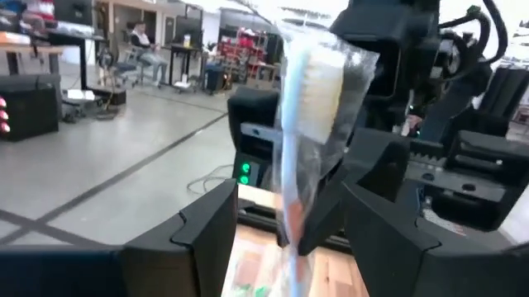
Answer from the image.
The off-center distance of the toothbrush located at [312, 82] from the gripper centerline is 0.5 cm right.
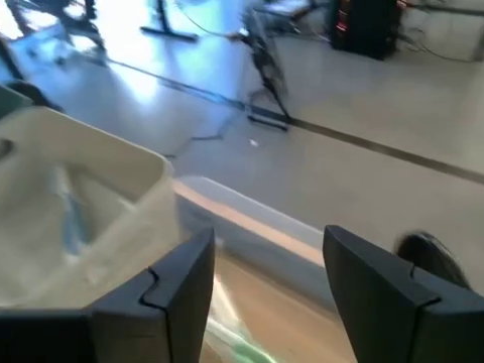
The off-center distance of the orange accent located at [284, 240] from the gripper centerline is 1.8 cm right.
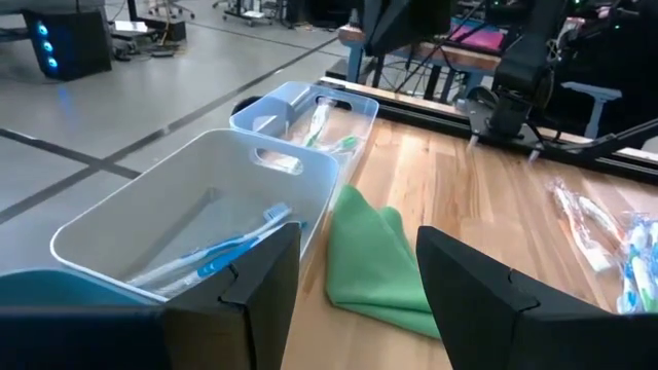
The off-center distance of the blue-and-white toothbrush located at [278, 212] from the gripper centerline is 6.6 cm left.
